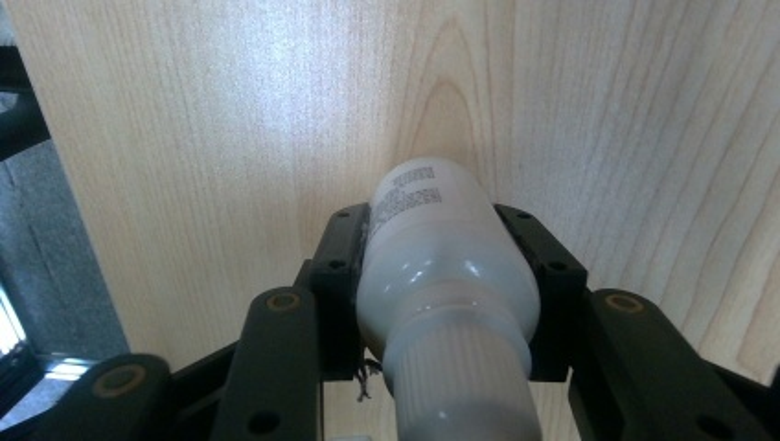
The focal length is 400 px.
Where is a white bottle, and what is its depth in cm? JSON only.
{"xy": [447, 293], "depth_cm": 6.6}
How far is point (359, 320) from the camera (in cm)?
7.7
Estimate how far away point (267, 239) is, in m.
0.140
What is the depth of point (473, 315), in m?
0.063
